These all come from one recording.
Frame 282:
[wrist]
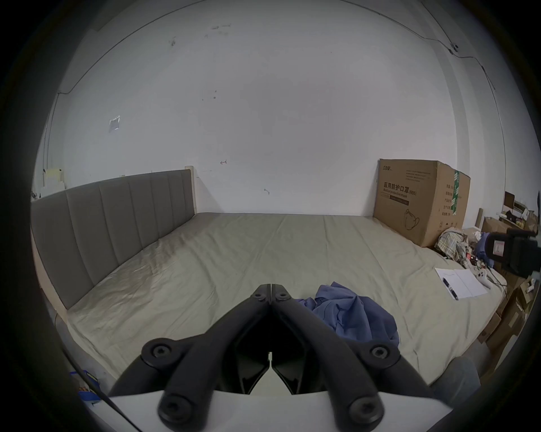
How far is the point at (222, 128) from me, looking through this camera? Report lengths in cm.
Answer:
I'd estimate 106.5 cm.
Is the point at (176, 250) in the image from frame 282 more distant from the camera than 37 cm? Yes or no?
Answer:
yes
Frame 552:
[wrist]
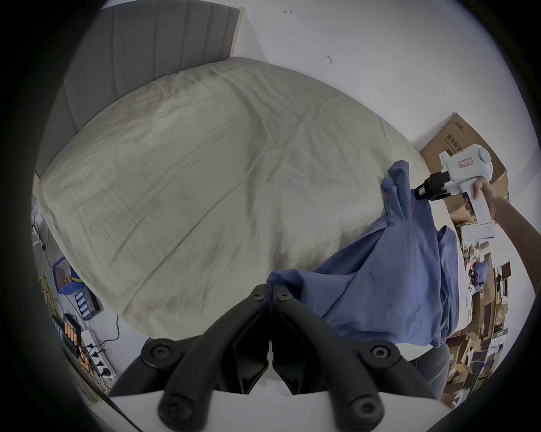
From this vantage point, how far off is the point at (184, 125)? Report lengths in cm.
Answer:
The camera is 22.5 cm from the point at (184, 125).
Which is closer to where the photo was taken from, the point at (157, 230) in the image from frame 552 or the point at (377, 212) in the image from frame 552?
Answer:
Pretty sure it's the point at (157, 230) in the image from frame 552.
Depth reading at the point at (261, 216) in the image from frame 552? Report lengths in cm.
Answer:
Approximately 18.7 cm.
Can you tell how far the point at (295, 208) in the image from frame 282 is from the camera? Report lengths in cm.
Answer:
It's roughly 122.8 cm from the lens.
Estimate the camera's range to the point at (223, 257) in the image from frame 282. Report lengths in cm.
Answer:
The camera is 60.2 cm from the point at (223, 257) in the image from frame 282.
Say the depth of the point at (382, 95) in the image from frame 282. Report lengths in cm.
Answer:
Roughly 87.1 cm from the viewpoint.
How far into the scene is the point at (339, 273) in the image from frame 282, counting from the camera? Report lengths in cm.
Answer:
50.6 cm, roughly.
